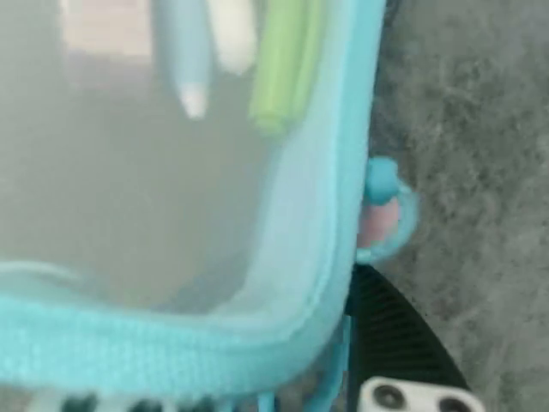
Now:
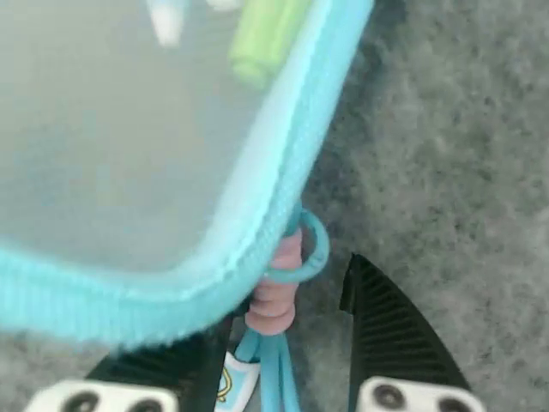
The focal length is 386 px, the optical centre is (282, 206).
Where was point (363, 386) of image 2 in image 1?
on the gripper
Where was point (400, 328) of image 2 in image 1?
on the gripper
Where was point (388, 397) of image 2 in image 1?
on the gripper
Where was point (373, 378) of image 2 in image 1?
on the gripper
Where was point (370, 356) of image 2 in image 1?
on the gripper
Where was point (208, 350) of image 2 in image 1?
on the gripper
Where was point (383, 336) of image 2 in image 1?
on the gripper
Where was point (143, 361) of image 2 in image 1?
on the gripper
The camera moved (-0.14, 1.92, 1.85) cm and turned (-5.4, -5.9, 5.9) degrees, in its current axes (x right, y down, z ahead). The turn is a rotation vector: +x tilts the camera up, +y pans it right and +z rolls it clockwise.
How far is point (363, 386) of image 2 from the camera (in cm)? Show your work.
In image 1: it moves with the camera, so can't triangulate
Estimated depth ~ 7.8 cm
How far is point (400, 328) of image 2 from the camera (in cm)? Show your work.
In image 1: it moves with the camera, so can't triangulate
Estimated depth ~ 9.5 cm
